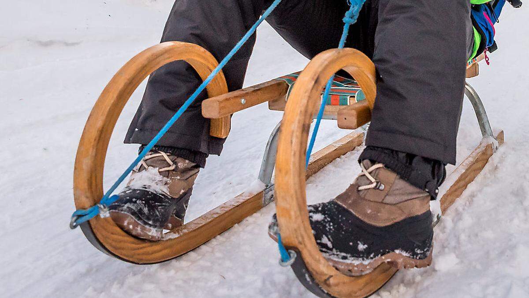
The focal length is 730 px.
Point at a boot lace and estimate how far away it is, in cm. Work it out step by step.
Pixel: (158, 155)
Endpoints: (143, 158), (175, 165)
Span in the image = sqrt((175 - 143)**2 + (165 - 158)**2) = 33 px
Actual span ~ 6.2 cm
Depth = focal length * actual span / span in the image = 730 * 6.2 / 33 = 137.2 cm
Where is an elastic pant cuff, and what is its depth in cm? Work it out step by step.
Pixel: (409, 167)
Endpoints: (364, 150), (442, 181)
Span in the image = sqrt((442 - 364)**2 + (181 - 150)**2) = 84 px
Actual span ~ 14.2 cm
Depth = focal length * actual span / span in the image = 730 * 14.2 / 84 = 123.4 cm
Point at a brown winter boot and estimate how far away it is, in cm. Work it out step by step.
Pixel: (373, 224)
Endpoints: (269, 232), (430, 218)
Span in the image = sqrt((430 - 269)**2 + (232 - 218)**2) = 162 px
Actual span ~ 27.5 cm
Depth = focal length * actual span / span in the image = 730 * 27.5 / 162 = 123.9 cm
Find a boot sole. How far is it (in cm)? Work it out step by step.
Pixel: (376, 263)
Endpoints: (268, 234), (430, 264)
Span in the image = sqrt((430 - 268)**2 + (264 - 234)**2) = 165 px
Actual span ~ 28.0 cm
Depth = focal length * actual span / span in the image = 730 * 28.0 / 165 = 123.9 cm
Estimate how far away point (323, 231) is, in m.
1.21
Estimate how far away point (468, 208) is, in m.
1.61
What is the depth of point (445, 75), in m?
1.25
